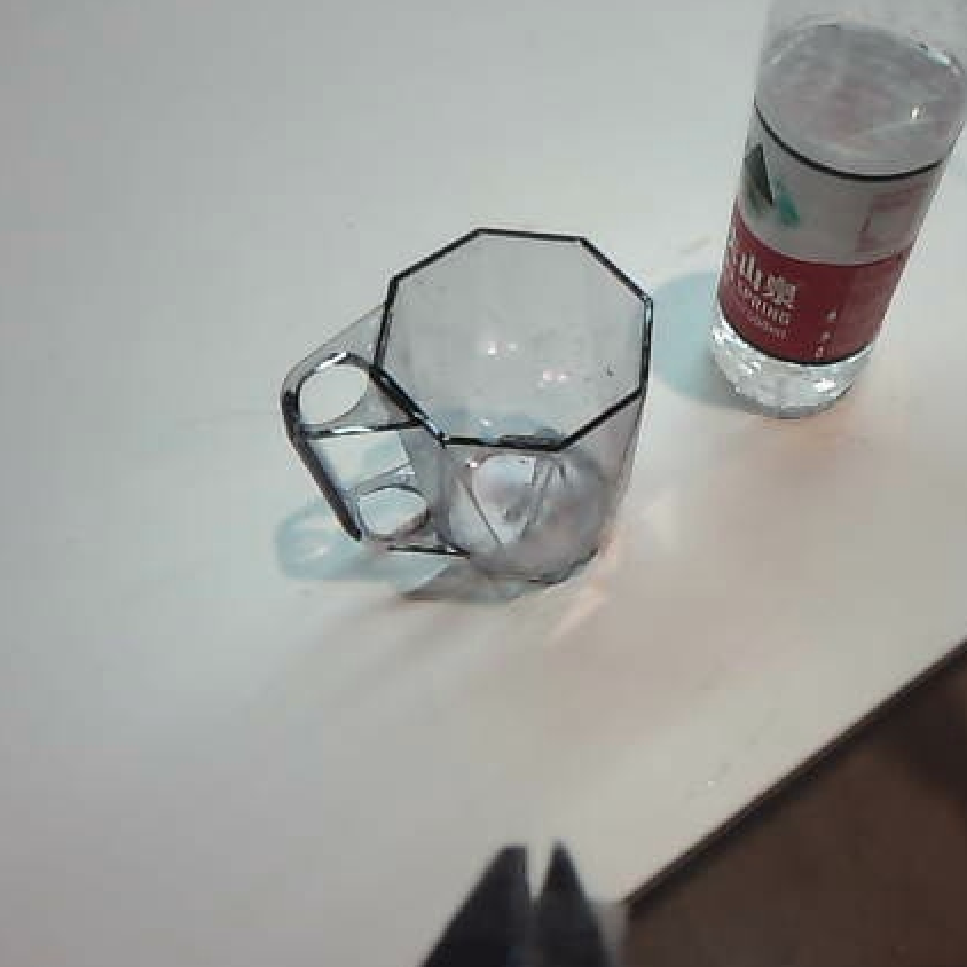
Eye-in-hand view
Does the bottle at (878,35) sit on the left-hand side of the gripper in this picture?
=> No
Should the end effector go left or right so it's aligned with the mug?
=> Left
how far forward along the gripper's axis is the mug relative to the finger tips
I need it in meters.
=> 0.261 m
